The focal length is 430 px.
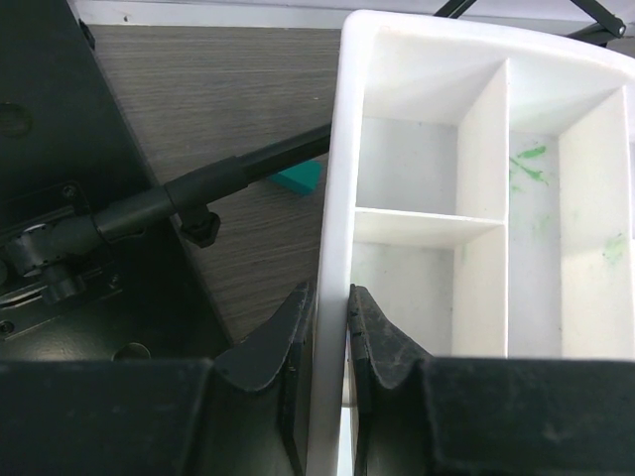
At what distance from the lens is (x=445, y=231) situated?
0.539ft

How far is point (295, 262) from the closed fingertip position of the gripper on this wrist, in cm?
23.7

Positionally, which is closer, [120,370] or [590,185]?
[120,370]

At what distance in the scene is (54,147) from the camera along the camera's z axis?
11.22 inches

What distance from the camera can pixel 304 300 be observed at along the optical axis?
118 mm

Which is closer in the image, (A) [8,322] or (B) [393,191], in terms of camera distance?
(B) [393,191]

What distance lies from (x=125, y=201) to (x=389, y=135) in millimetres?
165

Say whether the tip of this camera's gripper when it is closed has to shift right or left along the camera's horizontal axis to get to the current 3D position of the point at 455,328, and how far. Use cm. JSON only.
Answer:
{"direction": "right", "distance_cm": 5.5}

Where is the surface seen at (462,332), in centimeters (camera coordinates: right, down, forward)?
(6.0, 3.9, 17.3)

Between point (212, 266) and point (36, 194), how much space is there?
0.431 ft

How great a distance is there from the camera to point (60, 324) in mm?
282

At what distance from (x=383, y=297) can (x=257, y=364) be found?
4.33 inches

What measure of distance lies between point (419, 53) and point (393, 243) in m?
0.075

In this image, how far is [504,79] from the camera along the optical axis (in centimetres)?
16.0

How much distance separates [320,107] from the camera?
0.413 metres

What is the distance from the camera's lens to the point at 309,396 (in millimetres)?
116

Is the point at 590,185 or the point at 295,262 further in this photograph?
the point at 295,262

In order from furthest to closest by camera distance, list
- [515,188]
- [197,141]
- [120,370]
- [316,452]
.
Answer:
[197,141], [515,188], [316,452], [120,370]

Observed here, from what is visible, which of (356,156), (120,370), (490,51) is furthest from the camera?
(490,51)

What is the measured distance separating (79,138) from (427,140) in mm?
230

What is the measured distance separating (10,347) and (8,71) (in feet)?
0.569

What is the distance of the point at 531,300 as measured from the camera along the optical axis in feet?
0.618

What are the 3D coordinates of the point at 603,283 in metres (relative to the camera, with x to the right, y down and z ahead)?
(0.119, 0.019, 0.172)

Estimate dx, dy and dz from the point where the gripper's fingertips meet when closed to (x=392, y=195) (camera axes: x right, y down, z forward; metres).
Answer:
(0.030, -0.038, 0.040)

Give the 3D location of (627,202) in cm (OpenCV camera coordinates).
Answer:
(12.6, -1.4, 16.7)

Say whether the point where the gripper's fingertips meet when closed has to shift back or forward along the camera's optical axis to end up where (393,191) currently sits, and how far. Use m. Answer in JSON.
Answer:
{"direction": "forward", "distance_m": 0.040}

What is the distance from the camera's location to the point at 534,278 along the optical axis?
0.625ft
